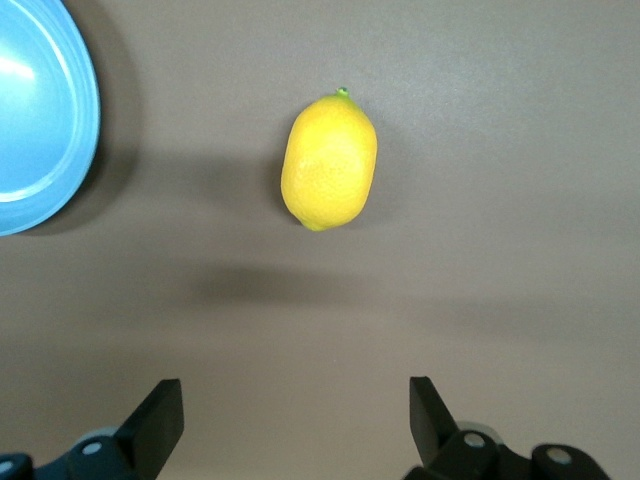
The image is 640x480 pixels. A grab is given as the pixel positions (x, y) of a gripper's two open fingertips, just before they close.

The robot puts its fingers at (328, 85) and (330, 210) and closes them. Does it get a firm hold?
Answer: No

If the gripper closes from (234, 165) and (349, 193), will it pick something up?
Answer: No

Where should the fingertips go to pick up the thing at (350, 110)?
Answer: [[270, 148], [387, 172]]

